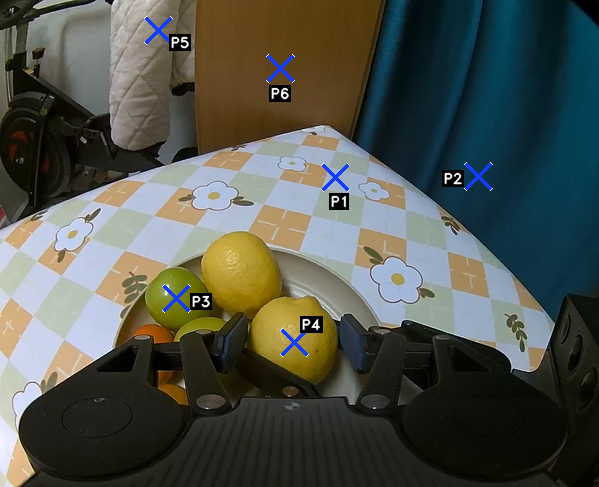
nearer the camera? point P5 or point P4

point P4

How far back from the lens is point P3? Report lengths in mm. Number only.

173

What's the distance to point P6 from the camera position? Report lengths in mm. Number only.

408

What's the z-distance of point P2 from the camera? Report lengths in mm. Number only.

358

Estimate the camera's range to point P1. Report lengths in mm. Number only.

362

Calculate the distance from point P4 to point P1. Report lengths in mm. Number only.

274

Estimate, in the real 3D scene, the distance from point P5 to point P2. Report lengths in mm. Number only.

675

